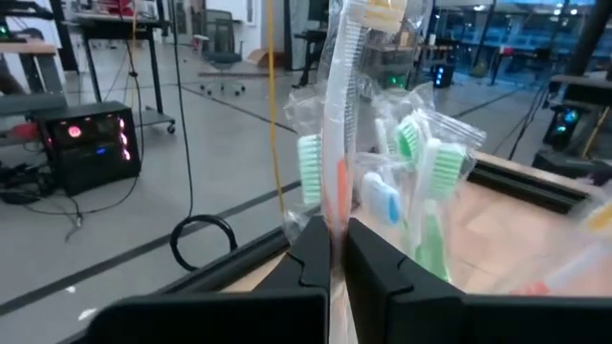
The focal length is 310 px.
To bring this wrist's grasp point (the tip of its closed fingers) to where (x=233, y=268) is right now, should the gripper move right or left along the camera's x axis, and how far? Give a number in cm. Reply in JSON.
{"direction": "left", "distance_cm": 7.9}

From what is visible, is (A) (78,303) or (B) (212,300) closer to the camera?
(B) (212,300)

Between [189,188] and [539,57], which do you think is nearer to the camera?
[189,188]

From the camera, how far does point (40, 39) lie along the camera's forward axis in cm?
191.8

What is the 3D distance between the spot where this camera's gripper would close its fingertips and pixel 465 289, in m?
0.258

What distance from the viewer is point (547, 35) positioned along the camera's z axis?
449.9 centimetres

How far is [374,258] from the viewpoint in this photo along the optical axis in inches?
2.92

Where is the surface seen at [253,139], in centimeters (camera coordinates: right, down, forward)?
(-51.0, -33.0, 289.9)

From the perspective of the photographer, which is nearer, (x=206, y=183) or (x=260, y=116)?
(x=206, y=183)

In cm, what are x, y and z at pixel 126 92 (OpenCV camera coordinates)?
(-183.6, -83.9, 310.4)

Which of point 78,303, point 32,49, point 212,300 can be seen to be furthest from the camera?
point 32,49

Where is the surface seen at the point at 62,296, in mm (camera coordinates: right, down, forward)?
(-994, 491, 1238)

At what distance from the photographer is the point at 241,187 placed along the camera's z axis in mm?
2100

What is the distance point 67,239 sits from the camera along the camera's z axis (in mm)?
1534

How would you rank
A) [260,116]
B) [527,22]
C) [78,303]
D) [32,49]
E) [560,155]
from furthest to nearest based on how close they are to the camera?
[527,22]
[260,116]
[560,155]
[32,49]
[78,303]

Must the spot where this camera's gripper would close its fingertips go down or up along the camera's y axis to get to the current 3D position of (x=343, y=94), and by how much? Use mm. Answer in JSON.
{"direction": "up", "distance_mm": 46}

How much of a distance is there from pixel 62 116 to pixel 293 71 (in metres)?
4.138

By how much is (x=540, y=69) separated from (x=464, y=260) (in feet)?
18.880

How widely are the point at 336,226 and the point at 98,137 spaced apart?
2.261m

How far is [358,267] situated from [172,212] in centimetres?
190.5

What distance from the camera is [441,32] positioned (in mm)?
5005

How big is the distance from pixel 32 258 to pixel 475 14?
5.838 metres

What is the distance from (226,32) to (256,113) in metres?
1.959

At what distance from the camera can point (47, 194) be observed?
1.868 metres

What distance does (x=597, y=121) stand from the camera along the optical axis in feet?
9.141

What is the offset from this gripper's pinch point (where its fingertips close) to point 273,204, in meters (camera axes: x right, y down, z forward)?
(-0.228, 0.162, 1.847)

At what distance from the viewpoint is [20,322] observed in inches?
44.54
